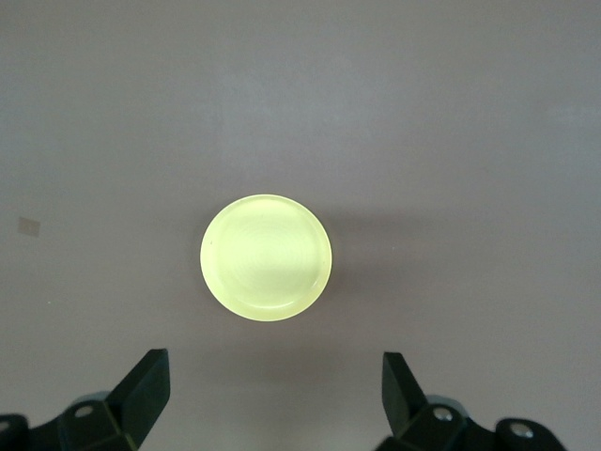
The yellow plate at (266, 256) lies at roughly 52.8 centimetres from the camera.
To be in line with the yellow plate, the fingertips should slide 3.9 centimetres left.
